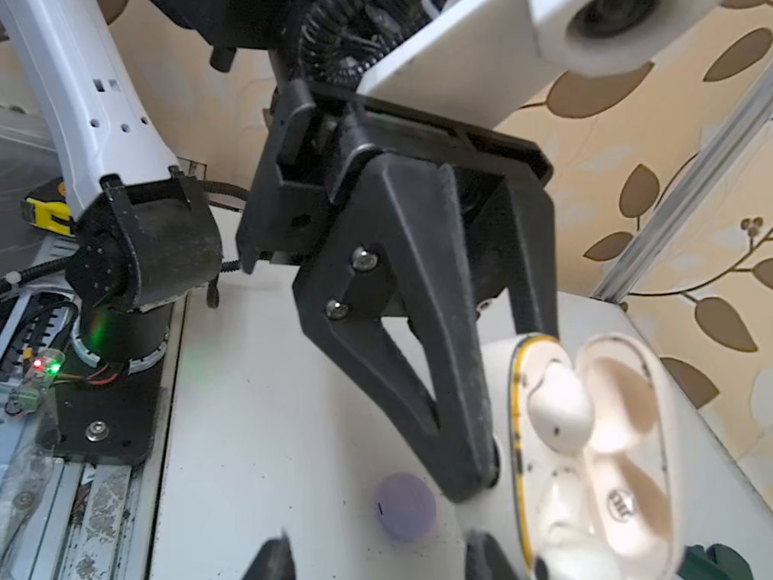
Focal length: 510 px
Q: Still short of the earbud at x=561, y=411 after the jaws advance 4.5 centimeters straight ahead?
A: No.
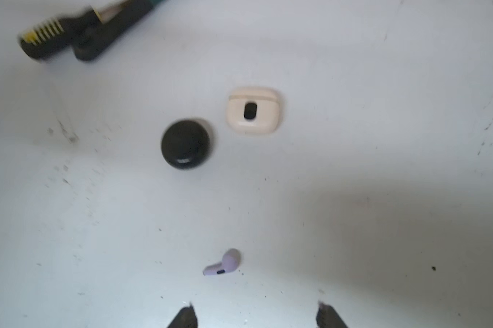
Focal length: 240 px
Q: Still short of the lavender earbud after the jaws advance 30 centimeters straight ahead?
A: No.
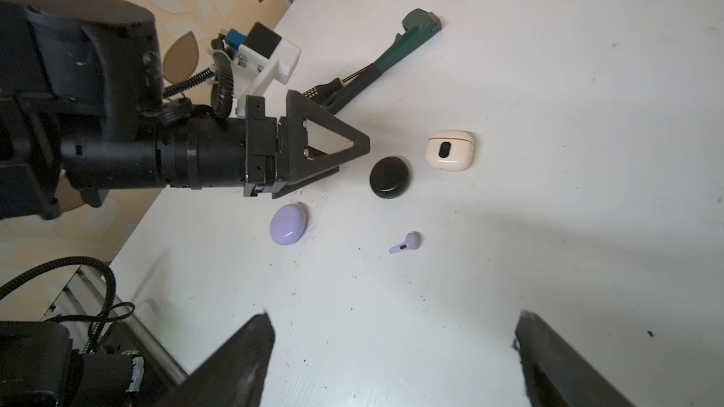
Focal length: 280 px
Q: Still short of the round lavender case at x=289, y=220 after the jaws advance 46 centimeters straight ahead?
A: No.
